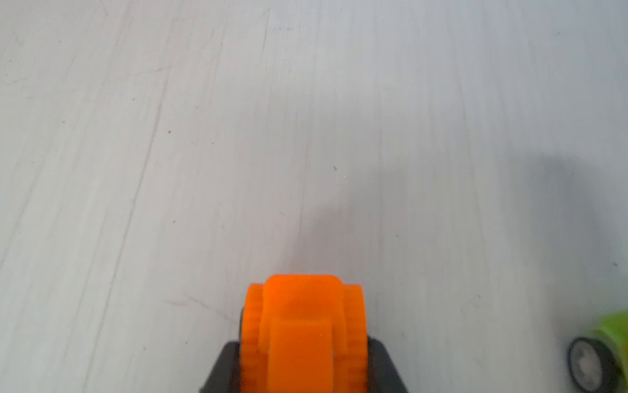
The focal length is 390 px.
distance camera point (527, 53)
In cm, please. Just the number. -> 15.1
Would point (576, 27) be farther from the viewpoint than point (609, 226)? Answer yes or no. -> Yes
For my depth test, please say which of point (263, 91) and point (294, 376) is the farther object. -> point (263, 91)
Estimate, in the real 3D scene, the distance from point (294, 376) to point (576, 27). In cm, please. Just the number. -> 16.7
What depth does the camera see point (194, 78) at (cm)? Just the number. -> 14.2
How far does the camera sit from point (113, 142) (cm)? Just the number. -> 13.2
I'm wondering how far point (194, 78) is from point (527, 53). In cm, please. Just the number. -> 13.1
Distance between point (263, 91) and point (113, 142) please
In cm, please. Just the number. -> 5.5
